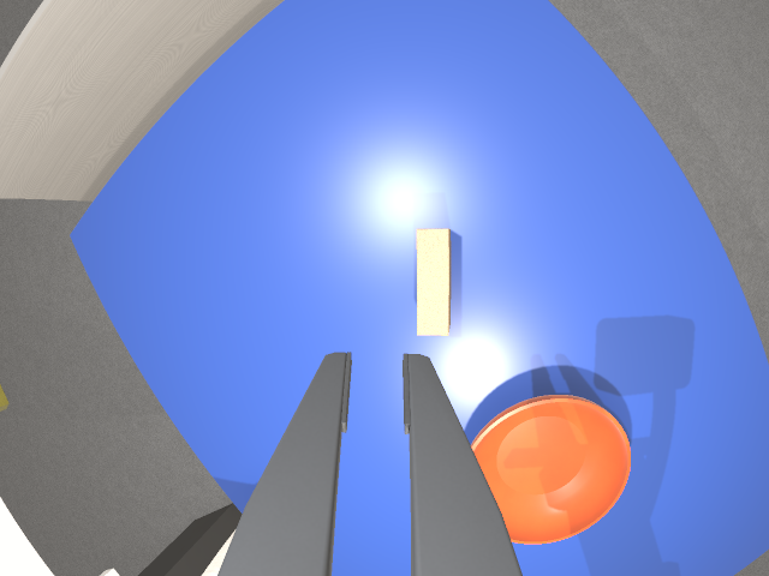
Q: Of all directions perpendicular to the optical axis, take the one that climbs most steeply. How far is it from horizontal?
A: about 13 degrees
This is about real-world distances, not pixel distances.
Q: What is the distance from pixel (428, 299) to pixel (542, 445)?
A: about 24 cm
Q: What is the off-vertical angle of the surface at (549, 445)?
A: about 90 degrees
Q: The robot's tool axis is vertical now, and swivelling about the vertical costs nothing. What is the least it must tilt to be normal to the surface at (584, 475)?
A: about 29 degrees
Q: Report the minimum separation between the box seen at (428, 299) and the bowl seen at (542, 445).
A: about 11 cm
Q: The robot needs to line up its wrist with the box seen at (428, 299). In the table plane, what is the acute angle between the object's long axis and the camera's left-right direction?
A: about 89 degrees
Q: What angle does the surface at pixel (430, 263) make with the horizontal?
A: about 0 degrees
